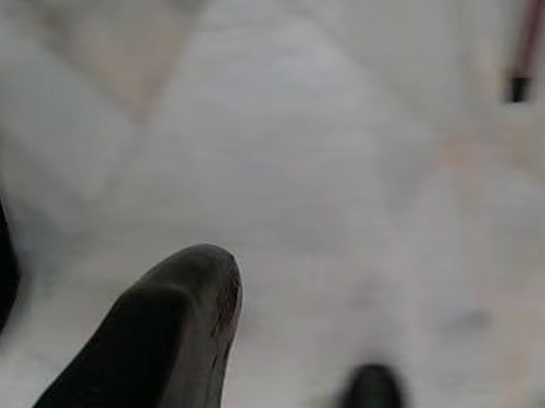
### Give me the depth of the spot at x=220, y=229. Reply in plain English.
The spot at x=220, y=229 sits 0.655 metres from the camera.

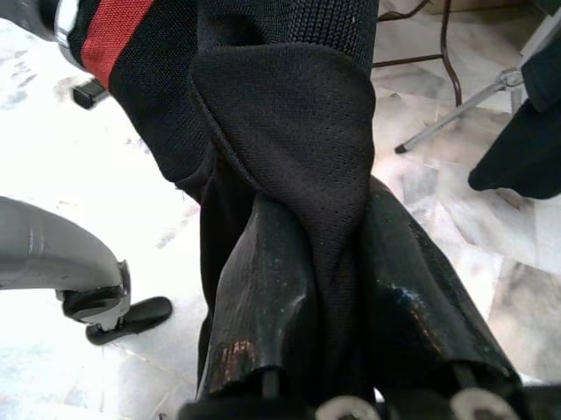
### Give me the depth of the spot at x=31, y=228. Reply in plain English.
The spot at x=31, y=228 sits 0.351 metres from the camera.

